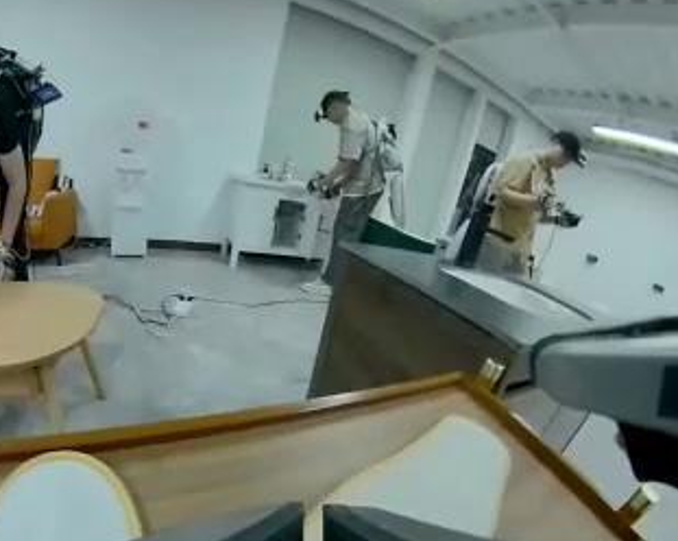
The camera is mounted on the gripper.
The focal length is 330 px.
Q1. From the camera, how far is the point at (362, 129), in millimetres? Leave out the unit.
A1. 2141

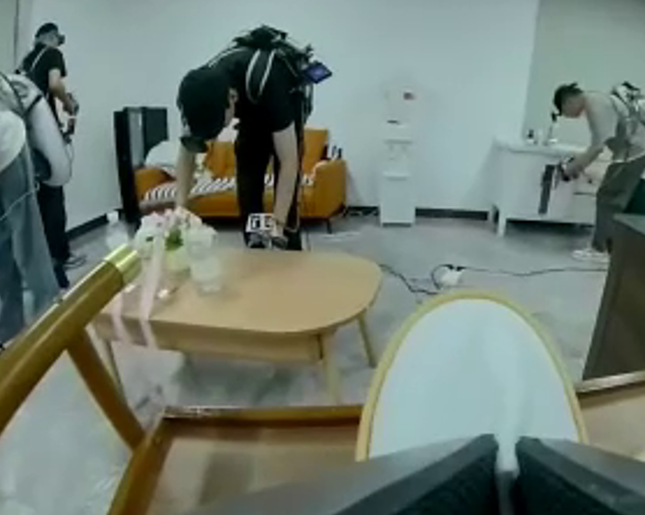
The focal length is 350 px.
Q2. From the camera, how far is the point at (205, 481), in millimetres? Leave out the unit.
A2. 261

